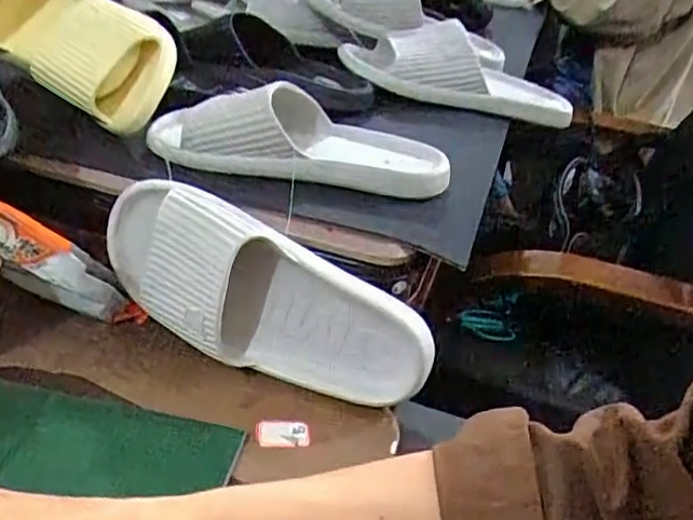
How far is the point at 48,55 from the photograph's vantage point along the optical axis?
666 mm

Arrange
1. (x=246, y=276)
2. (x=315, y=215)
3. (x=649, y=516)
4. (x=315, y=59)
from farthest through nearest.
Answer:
(x=315, y=59), (x=315, y=215), (x=246, y=276), (x=649, y=516)

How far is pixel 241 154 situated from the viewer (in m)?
0.524

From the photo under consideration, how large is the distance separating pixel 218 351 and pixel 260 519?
19.7 centimetres

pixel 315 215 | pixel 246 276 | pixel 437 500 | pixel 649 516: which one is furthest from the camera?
pixel 315 215

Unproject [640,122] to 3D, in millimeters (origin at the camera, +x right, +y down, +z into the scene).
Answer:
(602, -282, 1326)

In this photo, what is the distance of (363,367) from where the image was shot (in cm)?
47.4

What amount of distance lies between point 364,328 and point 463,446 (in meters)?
0.168

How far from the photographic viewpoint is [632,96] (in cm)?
127.7

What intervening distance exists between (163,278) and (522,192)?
68.9 centimetres

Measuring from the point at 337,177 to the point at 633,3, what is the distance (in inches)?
36.94

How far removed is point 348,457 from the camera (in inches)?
17.66

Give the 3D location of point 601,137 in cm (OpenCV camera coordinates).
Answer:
(49.2, -23.6, 124.7)

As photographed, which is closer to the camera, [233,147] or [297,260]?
[297,260]

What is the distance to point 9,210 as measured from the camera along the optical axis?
1.361ft

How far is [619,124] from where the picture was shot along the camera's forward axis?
128.2 cm

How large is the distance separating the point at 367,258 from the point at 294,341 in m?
0.082

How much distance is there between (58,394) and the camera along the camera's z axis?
46.1 cm

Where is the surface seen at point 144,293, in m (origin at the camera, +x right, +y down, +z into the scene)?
(-0.154, 0.026, 0.494)

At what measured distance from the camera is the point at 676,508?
26.5 cm

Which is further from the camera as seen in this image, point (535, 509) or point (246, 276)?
point (246, 276)

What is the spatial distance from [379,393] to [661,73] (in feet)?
3.694

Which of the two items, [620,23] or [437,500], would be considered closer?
[437,500]
